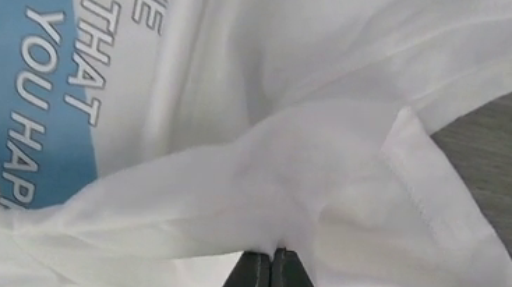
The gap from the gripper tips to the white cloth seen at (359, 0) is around 4 inches.
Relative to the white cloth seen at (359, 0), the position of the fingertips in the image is lower.
